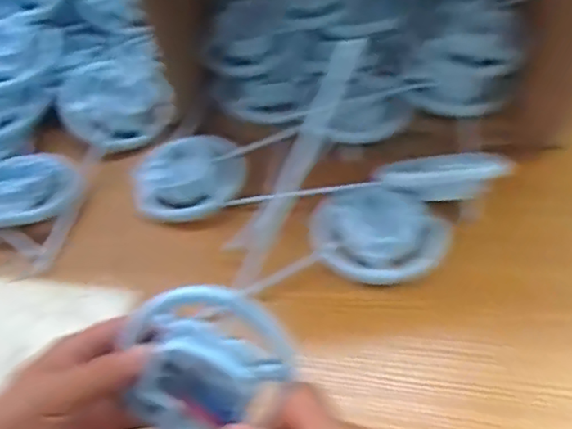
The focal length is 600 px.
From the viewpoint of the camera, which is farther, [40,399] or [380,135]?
[380,135]

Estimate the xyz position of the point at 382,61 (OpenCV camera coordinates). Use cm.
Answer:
(10.3, -16.3, 64.5)

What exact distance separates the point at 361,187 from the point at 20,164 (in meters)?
0.345

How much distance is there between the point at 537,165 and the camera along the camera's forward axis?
55.1cm

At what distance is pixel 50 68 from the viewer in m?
0.670

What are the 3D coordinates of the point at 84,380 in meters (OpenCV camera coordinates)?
(-0.116, 0.096, 0.344)

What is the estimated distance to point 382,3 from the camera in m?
0.637

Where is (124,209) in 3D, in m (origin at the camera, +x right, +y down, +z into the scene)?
(-0.157, -0.004, 0.581)

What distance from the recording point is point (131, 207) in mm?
583

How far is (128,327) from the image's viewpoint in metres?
0.360

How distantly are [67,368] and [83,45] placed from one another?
18.66 inches

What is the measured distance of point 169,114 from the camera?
0.684m

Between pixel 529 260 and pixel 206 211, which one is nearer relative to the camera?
pixel 529 260

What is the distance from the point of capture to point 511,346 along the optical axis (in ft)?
1.541

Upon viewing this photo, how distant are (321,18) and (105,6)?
287mm

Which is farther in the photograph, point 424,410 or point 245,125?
point 245,125

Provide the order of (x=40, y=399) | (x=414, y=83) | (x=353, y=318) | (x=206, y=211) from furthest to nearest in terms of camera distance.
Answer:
(x=414, y=83)
(x=206, y=211)
(x=353, y=318)
(x=40, y=399)

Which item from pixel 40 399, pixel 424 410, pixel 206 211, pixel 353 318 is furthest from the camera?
pixel 206 211

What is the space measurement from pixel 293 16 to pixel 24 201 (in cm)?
33.1

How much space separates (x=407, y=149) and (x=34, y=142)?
1.334 ft

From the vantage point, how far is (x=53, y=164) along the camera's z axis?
619 mm

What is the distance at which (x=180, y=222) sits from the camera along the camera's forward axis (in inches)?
22.55

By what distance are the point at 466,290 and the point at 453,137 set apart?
166 millimetres
